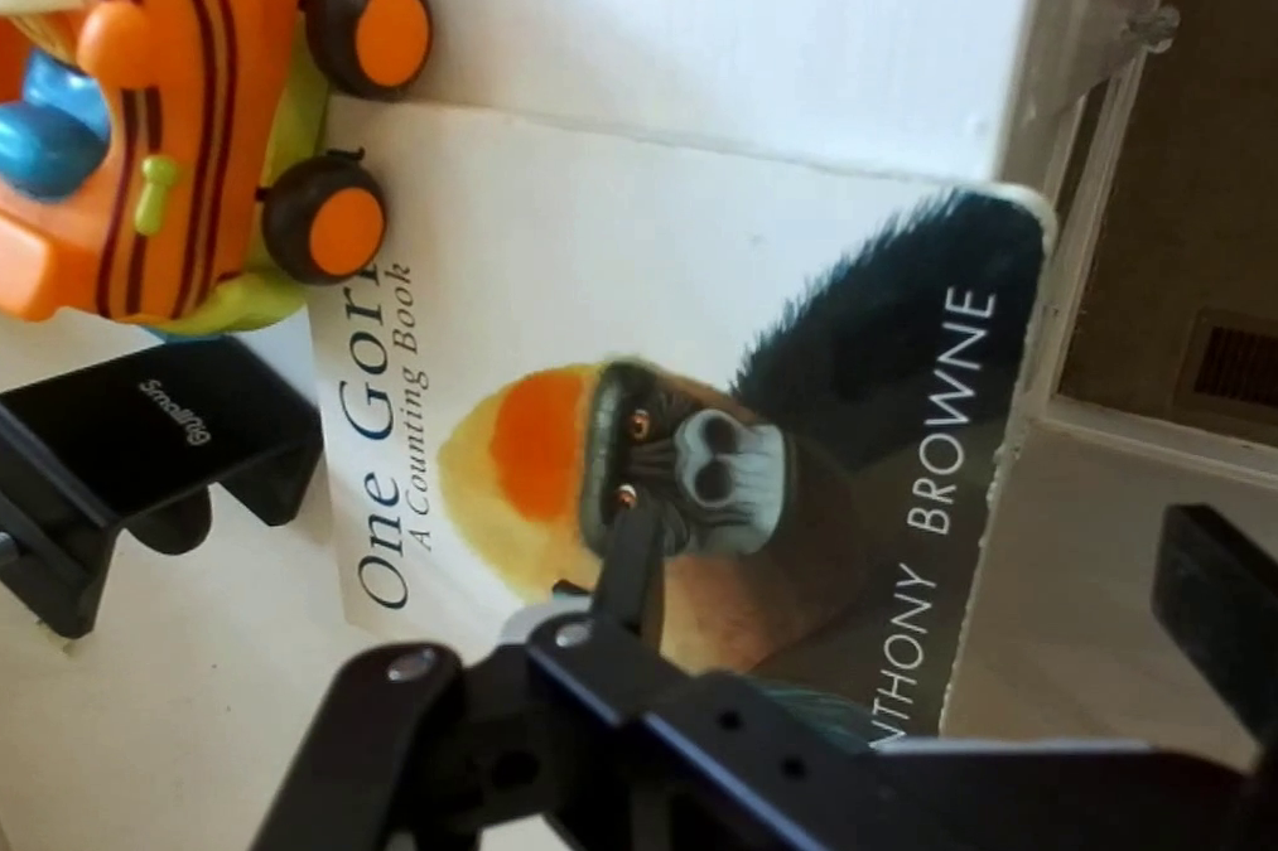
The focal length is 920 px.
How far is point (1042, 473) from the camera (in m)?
1.178
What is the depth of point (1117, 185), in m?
1.173
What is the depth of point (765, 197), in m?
0.189
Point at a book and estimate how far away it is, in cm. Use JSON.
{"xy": [709, 463], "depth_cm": 21.7}
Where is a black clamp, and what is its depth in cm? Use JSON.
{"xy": [141, 436], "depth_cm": 24.8}
